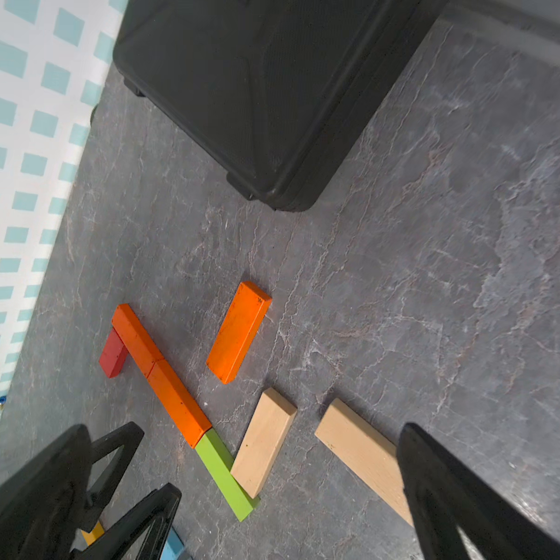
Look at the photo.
For the fingers to line up with the red block at (113,360), the hand should shift 17.4 cm left.
Looking down the gripper's axis, the fingertips are behind the red block at (113,360) by 25.0 cm.
